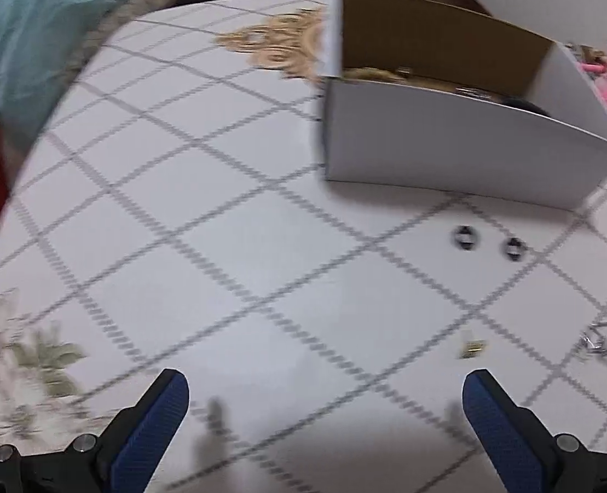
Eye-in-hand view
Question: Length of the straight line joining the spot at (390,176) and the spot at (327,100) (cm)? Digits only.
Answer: 6.3

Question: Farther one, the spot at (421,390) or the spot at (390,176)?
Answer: spot at (390,176)

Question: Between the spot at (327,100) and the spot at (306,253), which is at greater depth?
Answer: spot at (306,253)

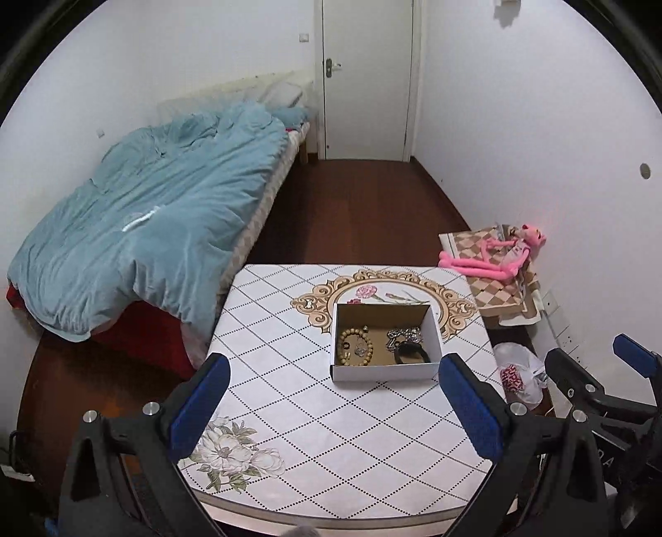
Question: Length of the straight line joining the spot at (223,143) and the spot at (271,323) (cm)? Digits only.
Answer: 109.7

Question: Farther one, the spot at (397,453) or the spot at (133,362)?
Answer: spot at (133,362)

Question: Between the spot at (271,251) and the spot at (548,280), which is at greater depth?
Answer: spot at (271,251)

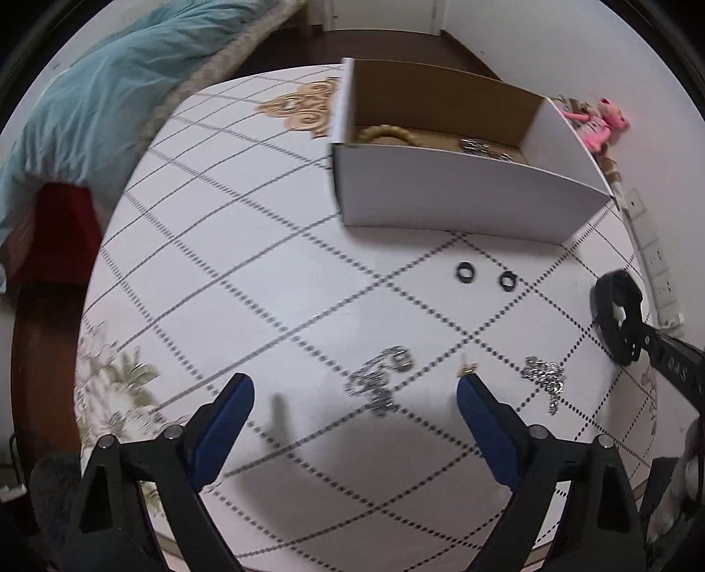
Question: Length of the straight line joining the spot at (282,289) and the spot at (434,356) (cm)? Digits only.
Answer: 9.8

